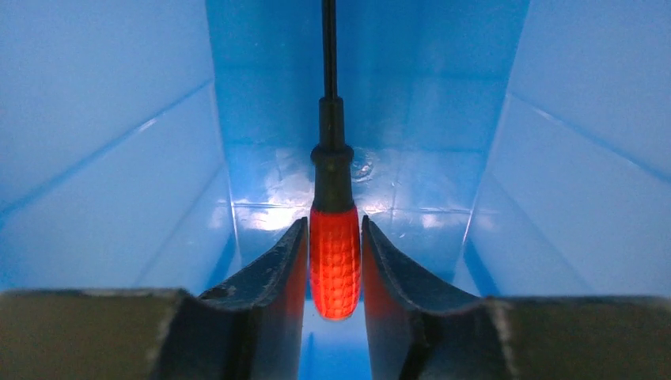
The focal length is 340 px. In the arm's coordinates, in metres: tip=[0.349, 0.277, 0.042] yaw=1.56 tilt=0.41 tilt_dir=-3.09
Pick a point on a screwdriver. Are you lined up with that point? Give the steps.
Screwdriver: pixel (335, 260)
Going straight down, the gripper lands at: (334, 228)
Offset right in the image ≈ 0.001 m
Offset up in the image ≈ -0.003 m
Image right, in the arm's axes = (cos(yaw), sin(yaw)) = (cos(1.56), sin(1.56)) = (0.011, 1.000)
Image up, in the arm's axes = (-sin(yaw), cos(yaw)) = (-1.000, 0.011)
Move = offset right × image right + offset up × image up = 0.001 × (0.011, 1.000) + (-0.003) × (-1.000, 0.011) = (0.003, 0.001) m
Target = tip + move = (0.349, 0.277) + (0.003, 0.001) = (0.352, 0.278) m
Length of the move = √(0.003² + 0.001²) = 0.003 m
Lined up (within 0.02 m)? 0.003 < 0.02, so yes
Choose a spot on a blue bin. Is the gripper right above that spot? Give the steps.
Blue bin: pixel (119, 158)
Going straight down, the gripper lands at: (334, 228)
Offset right in the image ≈ -0.053 m
Offset up in the image ≈ 0.051 m
Image right, in the arm's axes = (cos(yaw), sin(yaw)) = (cos(1.56), sin(1.56)) = (0.011, 1.000)
Image up, in the arm's axes = (-sin(yaw), cos(yaw)) = (-1.000, 0.011)
Move = offset right × image right + offset up × image up = -0.053 × (0.011, 1.000) + 0.051 × (-1.000, 0.011) = (-0.052, -0.052) m
Target = tip + move = (0.349, 0.277) + (-0.052, -0.052) = (0.297, 0.225) m
Length of the move = √((-0.052)² + (-0.052)²) = 0.074 m
Lined up (within 0.02 m)? 0.074 ≥ 0.02, so no
